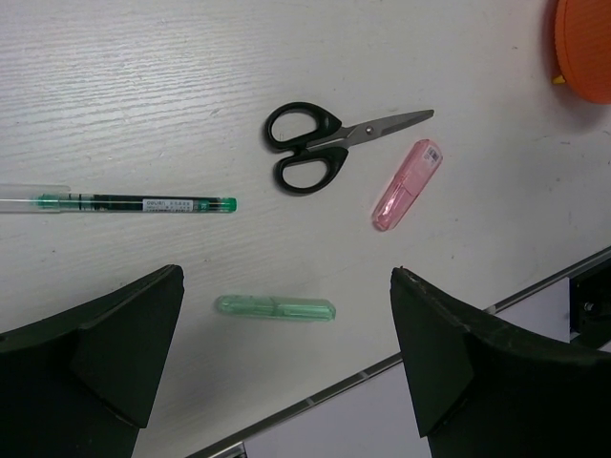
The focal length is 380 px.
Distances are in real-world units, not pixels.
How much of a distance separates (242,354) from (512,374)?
0.231 metres

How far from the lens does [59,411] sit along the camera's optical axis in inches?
2.95

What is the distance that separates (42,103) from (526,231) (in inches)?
17.10

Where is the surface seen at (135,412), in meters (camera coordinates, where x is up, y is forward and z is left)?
(-0.052, 0.108, 0.048)

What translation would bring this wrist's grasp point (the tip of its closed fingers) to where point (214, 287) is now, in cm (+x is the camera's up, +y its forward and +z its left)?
(-2.1, 10.8, 5.2)

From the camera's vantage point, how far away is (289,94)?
0.869 feet

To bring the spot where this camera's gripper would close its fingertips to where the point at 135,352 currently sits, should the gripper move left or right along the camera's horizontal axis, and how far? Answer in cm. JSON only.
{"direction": "left", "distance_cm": 4.2}

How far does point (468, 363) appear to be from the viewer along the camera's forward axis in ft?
0.262

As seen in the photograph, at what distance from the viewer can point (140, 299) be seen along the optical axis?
0.365 feet

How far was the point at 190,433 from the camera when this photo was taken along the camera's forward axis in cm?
26.2

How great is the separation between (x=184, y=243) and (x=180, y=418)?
0.122 meters

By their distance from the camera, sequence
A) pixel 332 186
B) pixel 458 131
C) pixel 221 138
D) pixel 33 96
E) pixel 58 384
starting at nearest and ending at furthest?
pixel 58 384, pixel 33 96, pixel 221 138, pixel 332 186, pixel 458 131

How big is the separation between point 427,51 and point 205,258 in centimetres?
24.9

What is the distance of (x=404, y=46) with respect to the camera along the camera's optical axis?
0.302m

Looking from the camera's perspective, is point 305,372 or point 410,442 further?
point 410,442

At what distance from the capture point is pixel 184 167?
24.0 cm

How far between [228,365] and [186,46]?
0.709ft

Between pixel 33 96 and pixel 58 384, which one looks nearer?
pixel 58 384

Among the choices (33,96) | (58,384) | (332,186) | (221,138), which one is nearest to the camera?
(58,384)

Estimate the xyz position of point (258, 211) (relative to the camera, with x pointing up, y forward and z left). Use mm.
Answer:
(15, 265, 28)

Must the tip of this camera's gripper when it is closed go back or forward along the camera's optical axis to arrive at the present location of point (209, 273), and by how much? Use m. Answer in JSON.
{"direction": "forward", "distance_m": 0.105}

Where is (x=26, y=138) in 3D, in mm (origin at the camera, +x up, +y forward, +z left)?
(51, 203, 149)

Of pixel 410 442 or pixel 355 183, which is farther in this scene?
pixel 410 442

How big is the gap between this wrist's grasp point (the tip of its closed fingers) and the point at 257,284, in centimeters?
12.5

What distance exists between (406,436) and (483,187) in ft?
0.815

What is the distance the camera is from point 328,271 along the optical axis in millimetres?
295

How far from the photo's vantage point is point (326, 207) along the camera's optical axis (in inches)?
11.32
